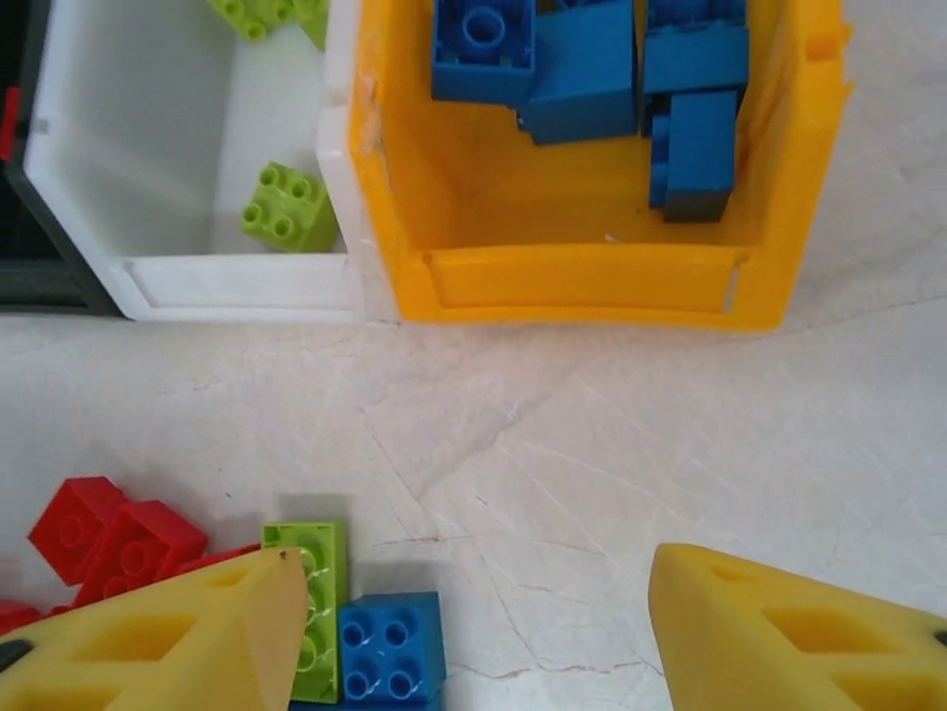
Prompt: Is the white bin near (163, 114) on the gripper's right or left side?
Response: left

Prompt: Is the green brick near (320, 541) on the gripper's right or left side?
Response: left

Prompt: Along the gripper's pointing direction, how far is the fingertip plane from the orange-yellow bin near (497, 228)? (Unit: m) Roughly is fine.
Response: 0.15 m

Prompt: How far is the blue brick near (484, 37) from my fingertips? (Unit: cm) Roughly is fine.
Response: 16 cm

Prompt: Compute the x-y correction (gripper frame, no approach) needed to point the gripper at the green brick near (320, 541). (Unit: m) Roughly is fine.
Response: left 0.06 m, down 0.09 m

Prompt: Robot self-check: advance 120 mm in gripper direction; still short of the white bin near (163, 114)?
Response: yep

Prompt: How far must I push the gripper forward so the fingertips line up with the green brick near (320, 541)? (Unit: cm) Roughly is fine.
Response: 10 cm

